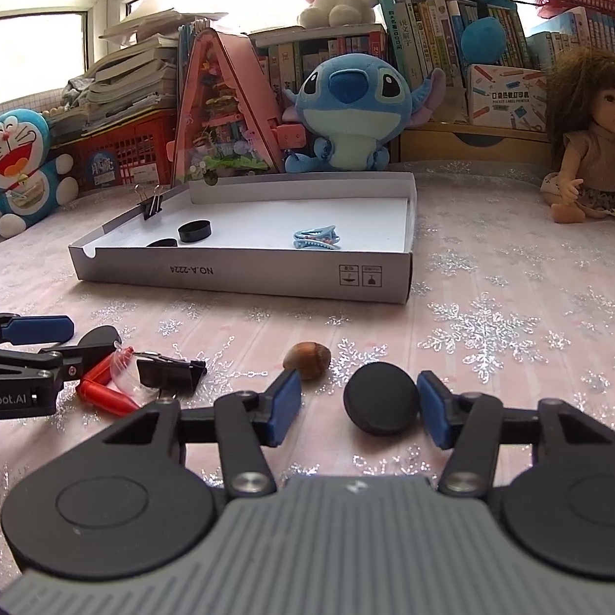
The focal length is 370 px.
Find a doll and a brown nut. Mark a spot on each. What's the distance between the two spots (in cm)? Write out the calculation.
Doll: at (603, 120), depth ≈ 34.5 cm
Brown nut: at (309, 359), depth ≈ 17.6 cm
Offset in the image plane ≈ 41.3 cm
Depth offset = 34.5 - 17.6 = 16.9 cm
Distance = sqrt(offset in the image plane^2 + depth offset^2) = sqrt(41.3^2 + 16.9^2) = 44.6 cm
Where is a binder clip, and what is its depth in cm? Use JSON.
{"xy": [151, 203], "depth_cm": 37.1}
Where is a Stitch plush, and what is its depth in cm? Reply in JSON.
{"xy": [356, 102], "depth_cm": 39.2}
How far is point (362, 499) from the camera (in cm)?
5.2
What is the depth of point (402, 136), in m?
0.502
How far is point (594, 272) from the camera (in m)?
0.263
